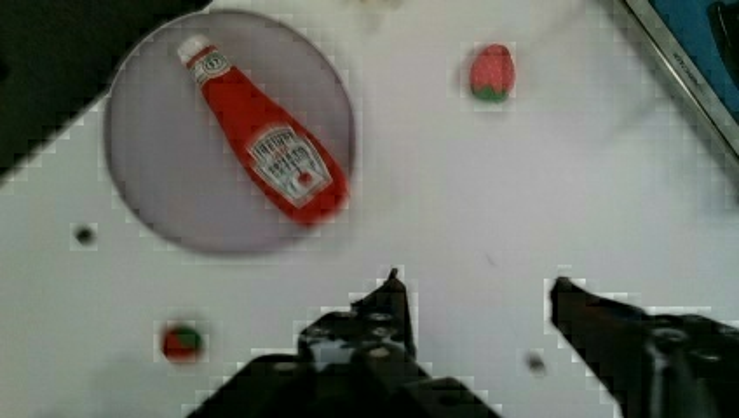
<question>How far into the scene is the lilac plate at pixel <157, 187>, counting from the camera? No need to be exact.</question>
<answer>That's 54 cm.</answer>
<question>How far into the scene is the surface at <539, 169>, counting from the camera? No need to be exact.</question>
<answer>That's 55 cm.</answer>
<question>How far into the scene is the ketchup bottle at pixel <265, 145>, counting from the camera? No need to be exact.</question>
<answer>That's 49 cm.</answer>
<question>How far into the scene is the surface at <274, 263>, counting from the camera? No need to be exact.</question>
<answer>That's 56 cm.</answer>
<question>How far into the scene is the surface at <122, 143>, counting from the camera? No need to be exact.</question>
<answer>That's 53 cm.</answer>
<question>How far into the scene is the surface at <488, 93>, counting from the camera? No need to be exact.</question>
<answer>That's 54 cm.</answer>
